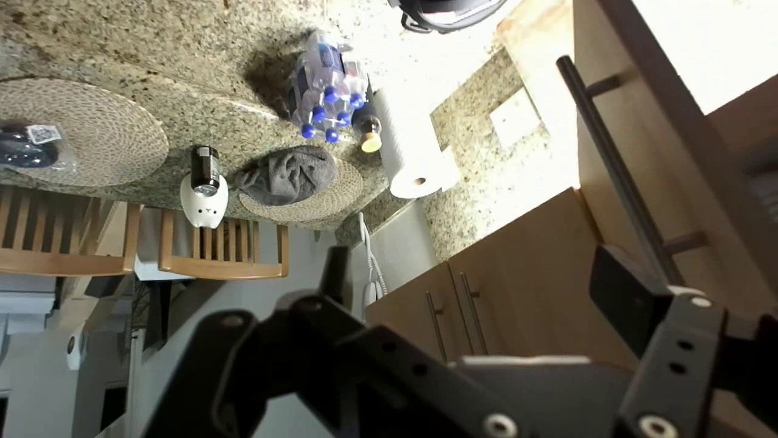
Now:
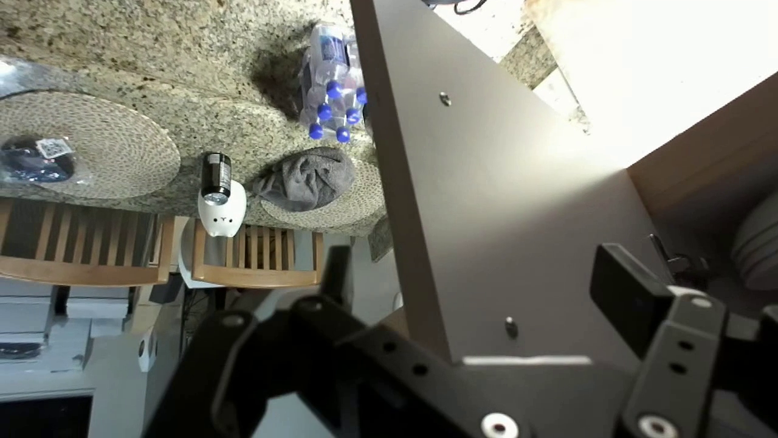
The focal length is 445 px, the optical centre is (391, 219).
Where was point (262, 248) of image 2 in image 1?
[228, 240]
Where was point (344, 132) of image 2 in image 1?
[333, 133]
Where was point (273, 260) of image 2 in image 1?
[238, 252]
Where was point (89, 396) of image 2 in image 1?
[3, 398]
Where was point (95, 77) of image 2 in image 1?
[100, 68]
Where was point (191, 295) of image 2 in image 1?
[139, 289]
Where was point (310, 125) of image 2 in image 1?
[302, 124]
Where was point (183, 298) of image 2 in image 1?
[130, 291]
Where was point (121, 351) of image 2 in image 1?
[45, 349]
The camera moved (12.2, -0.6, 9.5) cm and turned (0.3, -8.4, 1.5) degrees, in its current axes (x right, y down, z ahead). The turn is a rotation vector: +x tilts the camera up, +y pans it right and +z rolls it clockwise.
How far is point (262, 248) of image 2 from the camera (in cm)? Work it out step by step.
In image 1: (228, 240)
Lens distortion: small
Corrected for the turn = (228, 240) rotated by (-0.3, 8.4, -1.5) degrees = (299, 245)
Shift in x = 299 − 262 = 37 px
Pixels from centre = 299 − 391 = -92 px
Depth = (focal length × move right − pixels from centre × move ahead) ÷ shift = (445 × 12.2 − (-92) × 9.5) ÷ 37 = (5429 − (-874)) ÷ 37 = 6303 ÷ 37 = 170.4 cm
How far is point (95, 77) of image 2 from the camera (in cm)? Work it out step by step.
In image 1: (100, 68)
Lens distortion: small
Corrected for the turn = (100, 68) rotated by (-0.3, 8.4, -1.5) degrees = (183, 89)
Shift in x = 183 − 95 = 88 px
Pixels from centre = 183 − 391 = -208 px
Depth = (focal length × move right − pixels from centre × move ahead) ÷ shift = (445 × 12.2 − (-208) × 9.5) ÷ 88 = (5429 − (-1976)) ÷ 88 = 7405 ÷ 88 = 84.1 cm
